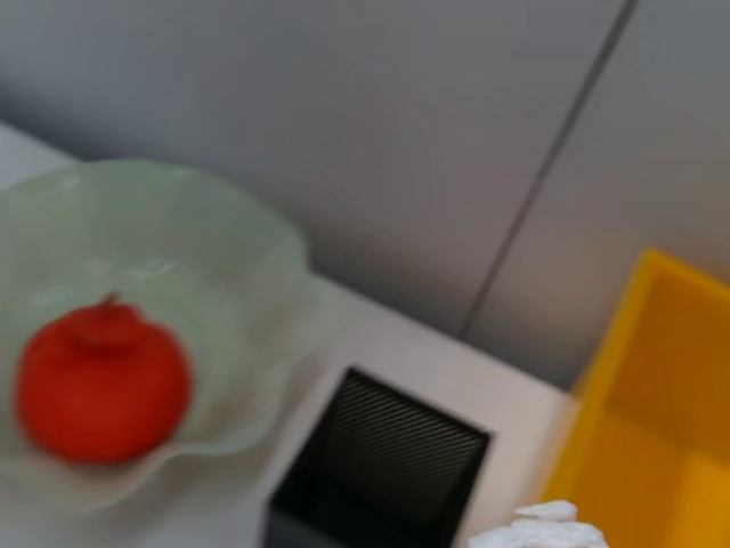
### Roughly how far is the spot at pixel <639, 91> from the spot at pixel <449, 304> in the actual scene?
Roughly 7.8 inches

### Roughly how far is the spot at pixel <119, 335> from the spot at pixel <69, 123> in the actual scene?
Roughly 9.4 inches

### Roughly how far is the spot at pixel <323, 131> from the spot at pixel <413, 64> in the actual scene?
Roughly 3.1 inches

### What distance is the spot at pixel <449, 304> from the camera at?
Roughly 18.9 inches

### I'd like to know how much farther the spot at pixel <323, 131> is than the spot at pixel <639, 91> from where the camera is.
Roughly 3.6 inches

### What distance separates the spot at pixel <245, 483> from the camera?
Roughly 14.7 inches

